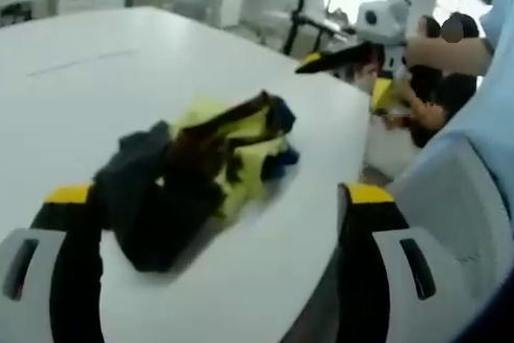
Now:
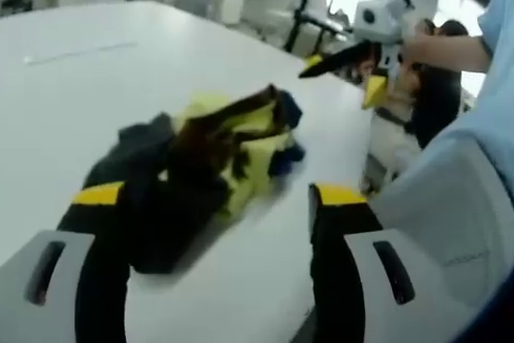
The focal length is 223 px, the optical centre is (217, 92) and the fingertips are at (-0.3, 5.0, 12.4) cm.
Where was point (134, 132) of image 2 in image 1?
[134, 140]
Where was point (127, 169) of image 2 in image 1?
[126, 175]
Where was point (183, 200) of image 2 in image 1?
[179, 203]
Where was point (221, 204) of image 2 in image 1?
[216, 207]
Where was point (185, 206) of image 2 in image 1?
[179, 210]
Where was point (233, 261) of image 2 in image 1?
[227, 262]
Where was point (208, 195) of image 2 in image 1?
[202, 199]
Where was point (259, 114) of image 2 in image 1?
[252, 120]
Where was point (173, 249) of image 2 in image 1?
[170, 249]
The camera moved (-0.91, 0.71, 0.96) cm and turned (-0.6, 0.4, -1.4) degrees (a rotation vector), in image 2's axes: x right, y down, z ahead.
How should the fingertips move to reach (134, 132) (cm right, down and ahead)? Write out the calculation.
Same point in image 1: (134, 140)
Lens distortion: small
With the camera's turn undone = (134, 140) rotated by (0.6, -0.4, 1.4) degrees = (131, 136)
Parallax in y = 136 - 132 = 4 px, too small to triangulate
Depth ≈ 24.7 cm
Right of the camera ≈ -9.7 cm
Down from the camera ≈ 4.8 cm
Offset = (right, down, depth) - fingertips = (-9.7, 4.8, 24.7) - (-0.3, 5.0, 12.4) = (-9.4, -0.2, 12.3) cm
If I closed now, would that point be between the fingertips? no
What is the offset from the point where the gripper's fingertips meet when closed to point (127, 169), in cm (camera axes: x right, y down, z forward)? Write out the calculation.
Same point in image 1: (126, 175)
Lens distortion: too large to triangulate
Depth ≈ 18.6 cm
Right of the camera ≈ -8.3 cm
Down from the camera ≈ 7.2 cm
Offset = (right, down, depth) - fingertips = (-8.3, 7.2, 18.6) - (-0.3, 5.0, 12.4) = (-8.0, 2.2, 6.2) cm
If I closed now, would that point be between the fingertips? no
